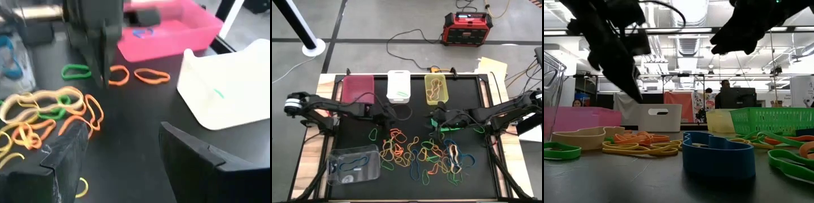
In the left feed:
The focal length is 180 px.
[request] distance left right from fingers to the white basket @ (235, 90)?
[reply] 251 mm right
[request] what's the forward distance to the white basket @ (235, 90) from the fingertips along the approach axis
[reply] ~261 mm
